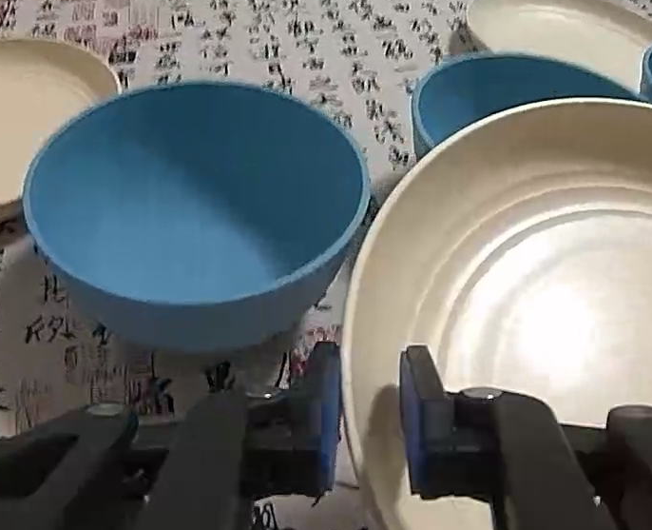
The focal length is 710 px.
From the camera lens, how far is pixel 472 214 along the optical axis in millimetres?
202

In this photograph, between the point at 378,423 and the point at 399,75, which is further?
the point at 399,75

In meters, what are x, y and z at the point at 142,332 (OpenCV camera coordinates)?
(-0.074, 0.028, 0.278)

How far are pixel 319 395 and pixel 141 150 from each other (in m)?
0.28

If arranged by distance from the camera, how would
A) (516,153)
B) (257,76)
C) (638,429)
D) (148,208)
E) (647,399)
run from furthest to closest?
(257,76) → (148,208) → (516,153) → (647,399) → (638,429)

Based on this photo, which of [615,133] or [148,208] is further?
[148,208]

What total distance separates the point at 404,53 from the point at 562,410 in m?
0.42

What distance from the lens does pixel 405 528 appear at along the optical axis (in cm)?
14.6

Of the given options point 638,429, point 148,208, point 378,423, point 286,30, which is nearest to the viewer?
point 638,429

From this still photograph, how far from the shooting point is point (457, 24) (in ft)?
1.96

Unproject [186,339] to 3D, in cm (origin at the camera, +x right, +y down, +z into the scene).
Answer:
(-5.6, 3.0, 28.1)

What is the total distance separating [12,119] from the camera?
0.45 meters

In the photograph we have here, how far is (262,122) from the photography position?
1.190 ft

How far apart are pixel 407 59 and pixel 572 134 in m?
0.35

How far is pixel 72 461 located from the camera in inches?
3.28

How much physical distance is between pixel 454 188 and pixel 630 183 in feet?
0.23

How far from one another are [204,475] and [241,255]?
29.0cm

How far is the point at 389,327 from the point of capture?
0.571ft

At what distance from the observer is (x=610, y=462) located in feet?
0.30

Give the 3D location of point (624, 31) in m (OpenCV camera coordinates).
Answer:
(0.282, -0.216, 0.603)

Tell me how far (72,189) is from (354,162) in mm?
137

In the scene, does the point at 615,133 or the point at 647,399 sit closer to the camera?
the point at 647,399

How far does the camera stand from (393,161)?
446mm
